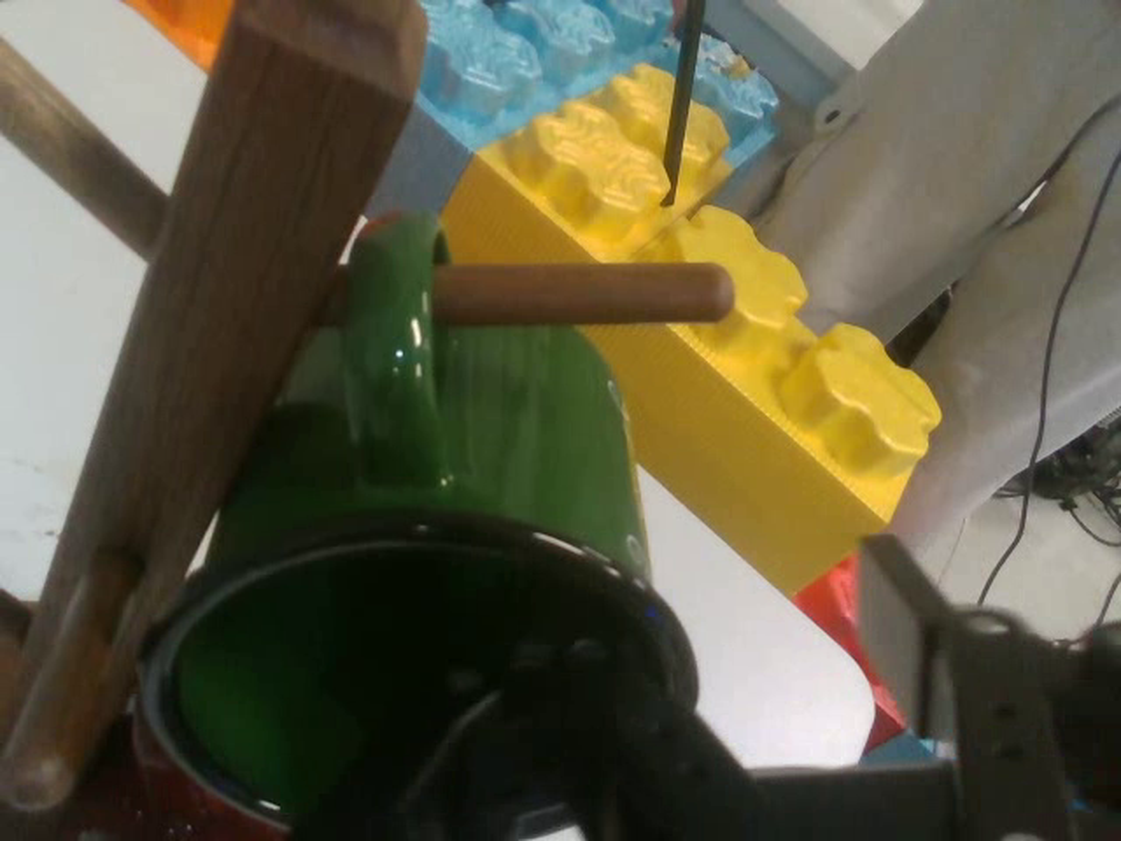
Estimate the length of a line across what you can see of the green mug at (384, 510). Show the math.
Actual span ≈ 7.7 cm
Opposite edges: (205, 564), (625, 438)
Apparent span = √((625 − 205)² + (564 − 438)²) = 438 px
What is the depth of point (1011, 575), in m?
1.701
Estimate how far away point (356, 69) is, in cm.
12.4
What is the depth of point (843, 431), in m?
0.828
